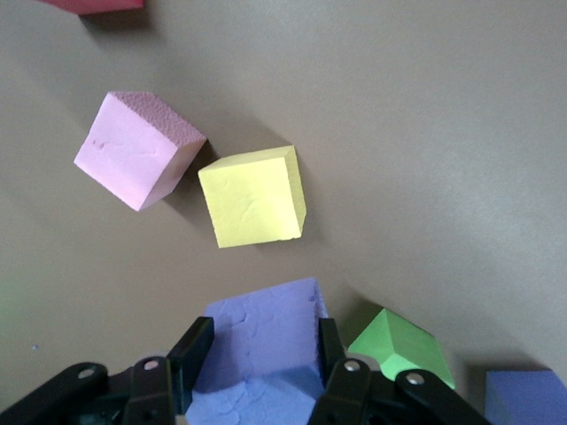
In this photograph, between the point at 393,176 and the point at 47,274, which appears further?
the point at 47,274

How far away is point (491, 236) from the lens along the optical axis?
287mm

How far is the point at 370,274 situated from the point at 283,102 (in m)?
0.17

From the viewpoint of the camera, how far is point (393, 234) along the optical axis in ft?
0.98

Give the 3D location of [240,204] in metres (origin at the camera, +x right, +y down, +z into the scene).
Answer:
(-0.033, -0.008, 0.246)

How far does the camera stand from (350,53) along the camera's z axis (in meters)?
0.26

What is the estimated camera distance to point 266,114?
28.0cm

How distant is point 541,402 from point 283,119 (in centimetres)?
32.9

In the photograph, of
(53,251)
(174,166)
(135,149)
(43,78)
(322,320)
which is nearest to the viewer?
(322,320)

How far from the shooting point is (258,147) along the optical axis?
291mm

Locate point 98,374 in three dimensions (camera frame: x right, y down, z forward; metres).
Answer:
(-0.058, 0.049, 0.105)

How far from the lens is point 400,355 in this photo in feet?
0.89

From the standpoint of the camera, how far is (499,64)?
0.803 feet

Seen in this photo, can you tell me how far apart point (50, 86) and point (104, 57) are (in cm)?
6.0

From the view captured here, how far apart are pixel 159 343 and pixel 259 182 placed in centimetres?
25.0

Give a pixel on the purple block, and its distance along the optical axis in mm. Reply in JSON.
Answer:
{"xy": [266, 336], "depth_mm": 151}

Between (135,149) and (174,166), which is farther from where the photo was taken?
(174,166)

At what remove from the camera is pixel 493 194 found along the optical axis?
27.5 cm
